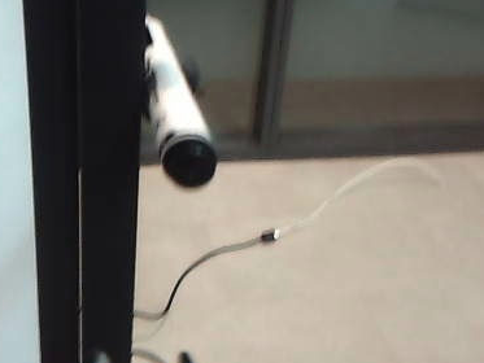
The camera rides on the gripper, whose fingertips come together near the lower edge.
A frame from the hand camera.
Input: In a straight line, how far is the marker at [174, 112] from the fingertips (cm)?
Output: approximately 8.6 cm
